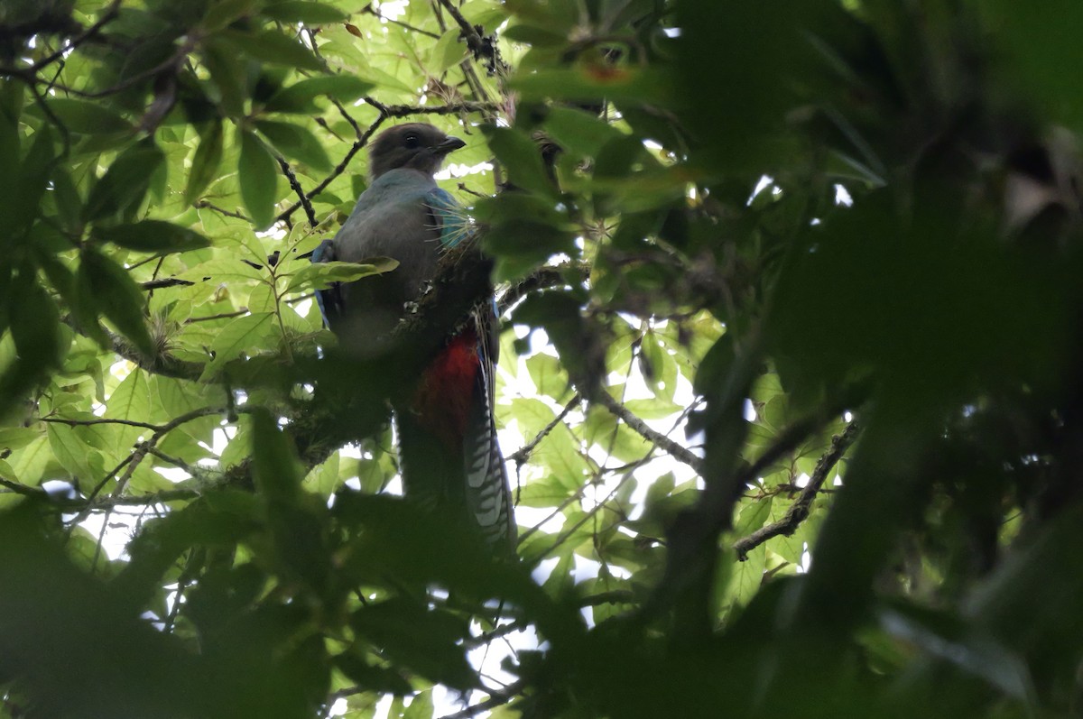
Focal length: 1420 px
What width must the gripper clear to close on the tree branch @ x=801, y=497? In centimeters, please. Digits only.
1.3
Tell me how far into the scene the tree branch @ x=801, y=497 sits, measured from the camera. In centimeters, please. Digits only.
106.6
